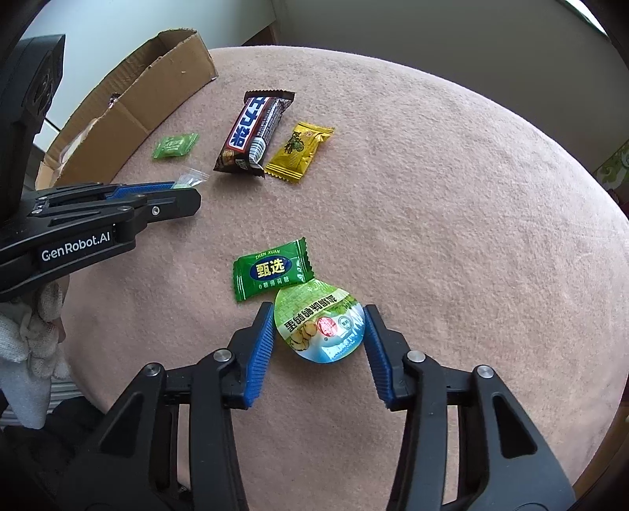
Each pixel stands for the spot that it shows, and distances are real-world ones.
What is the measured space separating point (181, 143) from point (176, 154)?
0.01 meters

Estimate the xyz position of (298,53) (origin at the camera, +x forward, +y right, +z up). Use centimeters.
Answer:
(19.9, -1.9, 21.7)

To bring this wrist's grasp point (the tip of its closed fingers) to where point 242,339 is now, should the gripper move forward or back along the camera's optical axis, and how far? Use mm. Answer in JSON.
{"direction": "back", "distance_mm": 38}

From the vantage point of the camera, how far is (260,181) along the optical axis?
0.16 meters

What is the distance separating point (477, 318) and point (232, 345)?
13.7cm

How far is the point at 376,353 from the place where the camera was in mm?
90

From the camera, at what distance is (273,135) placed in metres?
0.17

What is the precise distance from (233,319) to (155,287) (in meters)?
0.07

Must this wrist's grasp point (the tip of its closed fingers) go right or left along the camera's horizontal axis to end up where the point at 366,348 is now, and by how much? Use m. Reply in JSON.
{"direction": "right", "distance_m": 0.023}

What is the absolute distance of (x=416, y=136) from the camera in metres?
0.16

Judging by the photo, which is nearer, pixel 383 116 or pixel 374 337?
pixel 374 337

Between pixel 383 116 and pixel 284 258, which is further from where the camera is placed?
pixel 383 116

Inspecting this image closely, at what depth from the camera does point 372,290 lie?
13.4 cm

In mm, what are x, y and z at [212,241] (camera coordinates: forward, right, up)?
(152, -69, 7)

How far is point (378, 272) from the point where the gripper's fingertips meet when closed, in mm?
43

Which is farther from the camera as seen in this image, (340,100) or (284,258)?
(340,100)

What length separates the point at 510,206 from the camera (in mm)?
136

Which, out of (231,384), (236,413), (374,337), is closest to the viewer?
(231,384)

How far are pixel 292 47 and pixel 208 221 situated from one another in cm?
22.7

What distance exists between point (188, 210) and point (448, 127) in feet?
0.68

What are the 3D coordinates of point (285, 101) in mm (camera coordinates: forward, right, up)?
(162, -24, 117)

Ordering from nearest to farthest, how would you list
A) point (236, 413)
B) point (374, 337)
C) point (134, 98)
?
point (374, 337), point (236, 413), point (134, 98)

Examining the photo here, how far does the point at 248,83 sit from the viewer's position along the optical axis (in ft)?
0.63

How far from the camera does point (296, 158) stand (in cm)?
15.3

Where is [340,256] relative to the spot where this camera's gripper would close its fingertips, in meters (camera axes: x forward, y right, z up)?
(0.012, 0.013, 0.033)

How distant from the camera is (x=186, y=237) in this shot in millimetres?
155

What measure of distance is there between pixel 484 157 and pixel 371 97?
4.15 inches
